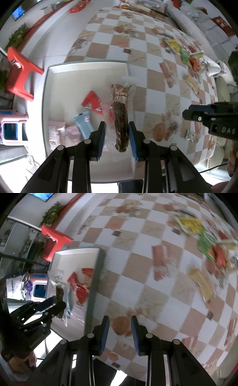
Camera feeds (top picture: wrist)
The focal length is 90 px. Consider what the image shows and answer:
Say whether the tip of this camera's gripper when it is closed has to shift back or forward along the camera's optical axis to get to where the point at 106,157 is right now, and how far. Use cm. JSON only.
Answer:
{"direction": "forward", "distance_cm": 5.6}

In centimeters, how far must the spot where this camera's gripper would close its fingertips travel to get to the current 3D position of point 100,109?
7.4

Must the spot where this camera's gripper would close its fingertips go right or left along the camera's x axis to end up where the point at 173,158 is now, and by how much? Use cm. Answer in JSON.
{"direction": "right", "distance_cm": 4.4}

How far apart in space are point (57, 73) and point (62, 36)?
4.146ft

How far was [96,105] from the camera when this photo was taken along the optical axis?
19.2 centimetres

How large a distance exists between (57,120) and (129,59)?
261mm

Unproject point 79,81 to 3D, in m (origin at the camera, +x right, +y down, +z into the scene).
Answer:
(-0.096, -0.051, 0.216)

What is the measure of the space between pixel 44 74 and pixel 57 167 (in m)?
1.110

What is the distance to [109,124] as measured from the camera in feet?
0.388

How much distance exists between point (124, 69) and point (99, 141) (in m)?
0.202

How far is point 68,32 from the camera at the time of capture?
927 mm

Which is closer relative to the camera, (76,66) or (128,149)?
(128,149)

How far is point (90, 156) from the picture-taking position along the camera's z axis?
0.064 meters

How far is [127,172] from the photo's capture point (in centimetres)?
18.3

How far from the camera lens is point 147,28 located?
30.7 cm

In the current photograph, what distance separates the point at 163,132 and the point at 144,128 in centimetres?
5.9

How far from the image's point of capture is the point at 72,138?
0.579 feet

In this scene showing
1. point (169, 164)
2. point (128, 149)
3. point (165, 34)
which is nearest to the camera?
point (169, 164)

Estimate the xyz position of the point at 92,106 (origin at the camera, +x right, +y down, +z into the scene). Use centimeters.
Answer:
(-5.2, 1.2, 19.2)

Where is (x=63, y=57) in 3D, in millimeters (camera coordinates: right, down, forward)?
(-610, -495, 829)

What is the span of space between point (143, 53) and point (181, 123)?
255 millimetres

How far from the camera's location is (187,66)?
28.4 cm

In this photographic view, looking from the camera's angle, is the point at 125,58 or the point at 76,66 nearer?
the point at 76,66

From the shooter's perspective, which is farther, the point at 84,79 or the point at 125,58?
the point at 125,58

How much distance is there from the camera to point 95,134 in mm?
92

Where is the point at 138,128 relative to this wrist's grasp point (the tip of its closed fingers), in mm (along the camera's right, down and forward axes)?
(55, 33, 85)

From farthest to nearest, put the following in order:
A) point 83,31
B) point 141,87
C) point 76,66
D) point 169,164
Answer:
point 83,31
point 141,87
point 76,66
point 169,164
